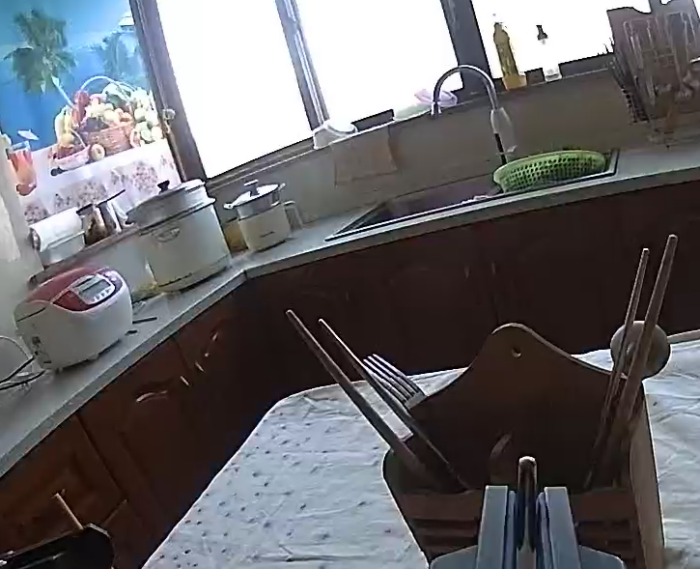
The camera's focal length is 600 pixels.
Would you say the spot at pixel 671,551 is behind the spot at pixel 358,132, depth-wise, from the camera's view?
no
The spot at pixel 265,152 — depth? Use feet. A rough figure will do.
approximately 8 feet
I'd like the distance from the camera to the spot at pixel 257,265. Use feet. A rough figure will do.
approximately 6 feet
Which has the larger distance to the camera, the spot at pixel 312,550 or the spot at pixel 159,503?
the spot at pixel 159,503
